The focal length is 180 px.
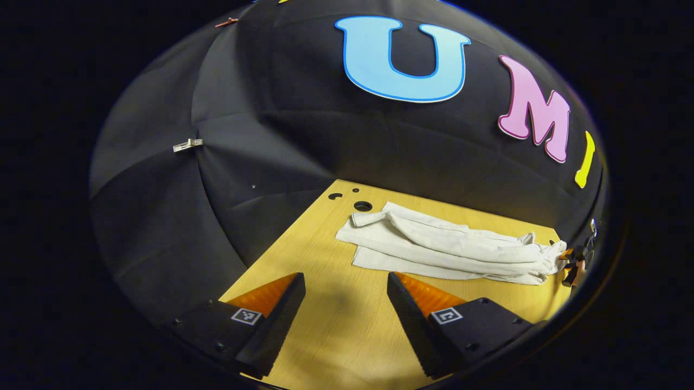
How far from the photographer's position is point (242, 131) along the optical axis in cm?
45.5

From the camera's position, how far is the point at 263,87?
1.274ft

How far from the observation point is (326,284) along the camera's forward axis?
0.874 ft

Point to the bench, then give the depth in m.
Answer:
(336, 325), 0.196 m

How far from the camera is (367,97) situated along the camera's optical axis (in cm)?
35.5

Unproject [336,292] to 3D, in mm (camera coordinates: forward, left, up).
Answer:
(252, 18, -179)

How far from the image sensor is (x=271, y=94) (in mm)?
406

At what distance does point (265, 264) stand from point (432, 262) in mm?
338

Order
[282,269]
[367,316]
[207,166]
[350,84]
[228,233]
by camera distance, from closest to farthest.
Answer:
[367,316] < [282,269] < [350,84] < [207,166] < [228,233]

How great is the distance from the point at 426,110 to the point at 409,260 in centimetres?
38.4

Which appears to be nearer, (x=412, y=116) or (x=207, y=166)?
(x=412, y=116)

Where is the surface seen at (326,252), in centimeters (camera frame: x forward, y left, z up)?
(33.4, 4.1, -12.3)

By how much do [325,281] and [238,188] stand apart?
0.479 meters

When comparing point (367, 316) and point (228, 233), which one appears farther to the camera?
point (228, 233)

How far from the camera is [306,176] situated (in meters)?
0.584

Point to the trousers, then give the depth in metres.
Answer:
(450, 246), 0.349 metres

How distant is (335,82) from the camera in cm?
34.7

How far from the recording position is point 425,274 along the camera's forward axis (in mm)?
285

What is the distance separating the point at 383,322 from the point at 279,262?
0.726 feet
